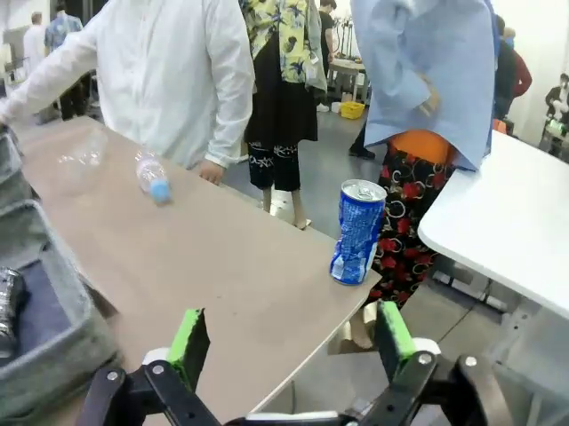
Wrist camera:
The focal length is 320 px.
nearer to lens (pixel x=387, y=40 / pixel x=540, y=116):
pixel x=387, y=40
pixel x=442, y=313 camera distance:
1.44 m
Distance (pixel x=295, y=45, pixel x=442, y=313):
1.51 m
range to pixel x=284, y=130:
1.62 m
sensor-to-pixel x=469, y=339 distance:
1.29 m
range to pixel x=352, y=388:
1.15 m
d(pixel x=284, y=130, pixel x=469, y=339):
1.42 m
